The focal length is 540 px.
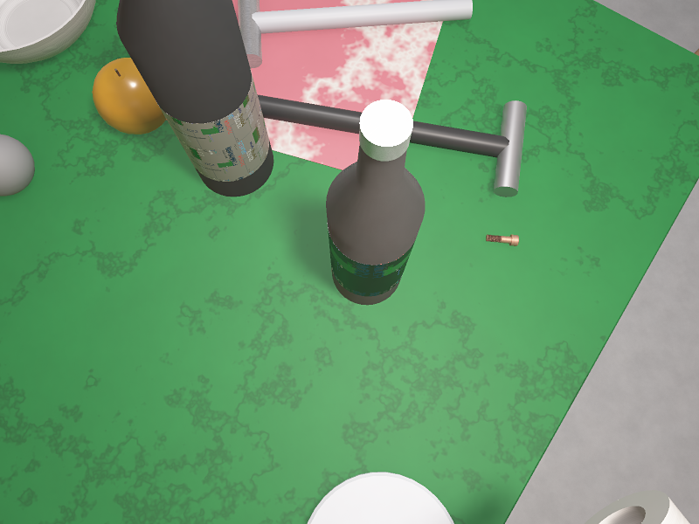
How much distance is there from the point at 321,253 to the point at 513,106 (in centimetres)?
27.8

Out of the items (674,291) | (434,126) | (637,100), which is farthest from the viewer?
(674,291)

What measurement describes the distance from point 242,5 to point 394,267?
412mm

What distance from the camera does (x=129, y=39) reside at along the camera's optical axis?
0.389m

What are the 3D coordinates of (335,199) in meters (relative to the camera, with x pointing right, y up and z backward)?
(-0.011, 0.046, -0.397)

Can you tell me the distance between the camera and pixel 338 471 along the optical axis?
0.532 meters

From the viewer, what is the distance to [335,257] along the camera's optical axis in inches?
18.57

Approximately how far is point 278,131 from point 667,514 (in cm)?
53.0

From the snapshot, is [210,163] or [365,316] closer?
[210,163]

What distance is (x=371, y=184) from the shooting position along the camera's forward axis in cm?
34.8

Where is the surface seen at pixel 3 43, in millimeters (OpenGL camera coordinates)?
(-426, 269, -667)

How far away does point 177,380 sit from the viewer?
1.824 ft

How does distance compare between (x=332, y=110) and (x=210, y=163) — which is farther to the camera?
(x=332, y=110)

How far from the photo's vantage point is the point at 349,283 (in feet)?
1.687

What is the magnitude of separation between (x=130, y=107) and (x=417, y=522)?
508mm

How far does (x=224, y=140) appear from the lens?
499mm

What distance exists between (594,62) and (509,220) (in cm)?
24.4

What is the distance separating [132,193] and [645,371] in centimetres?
128.3

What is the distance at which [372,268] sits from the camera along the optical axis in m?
0.447

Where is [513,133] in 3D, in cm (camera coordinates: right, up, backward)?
(18.5, 14.6, -61.2)

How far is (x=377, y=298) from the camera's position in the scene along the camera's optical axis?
55.6 centimetres

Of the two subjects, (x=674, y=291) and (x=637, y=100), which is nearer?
(x=637, y=100)

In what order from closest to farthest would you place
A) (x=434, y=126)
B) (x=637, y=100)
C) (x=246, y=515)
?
(x=246, y=515) → (x=434, y=126) → (x=637, y=100)
